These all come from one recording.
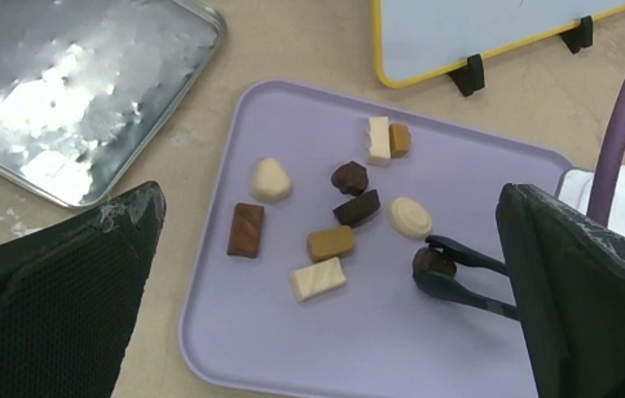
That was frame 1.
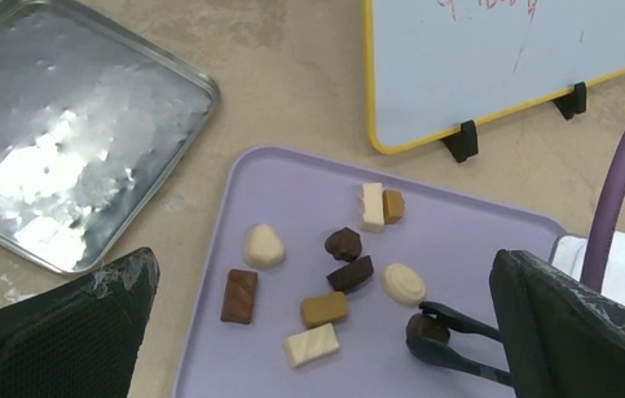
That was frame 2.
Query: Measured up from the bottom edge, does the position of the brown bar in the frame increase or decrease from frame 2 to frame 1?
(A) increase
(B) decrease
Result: (A) increase
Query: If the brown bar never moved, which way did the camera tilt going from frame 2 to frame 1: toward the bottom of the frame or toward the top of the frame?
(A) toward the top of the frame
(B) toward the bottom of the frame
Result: (B) toward the bottom of the frame
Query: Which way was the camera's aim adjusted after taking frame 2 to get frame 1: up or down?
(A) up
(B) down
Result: (B) down
